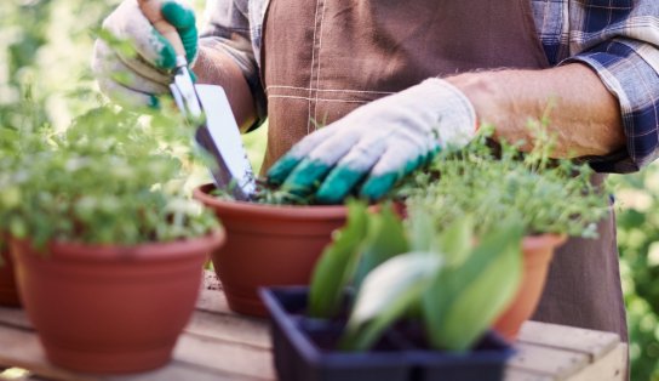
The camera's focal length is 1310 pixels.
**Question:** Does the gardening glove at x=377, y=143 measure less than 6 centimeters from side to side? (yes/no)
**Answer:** No

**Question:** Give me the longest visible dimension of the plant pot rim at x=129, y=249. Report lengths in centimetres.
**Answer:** 18.6

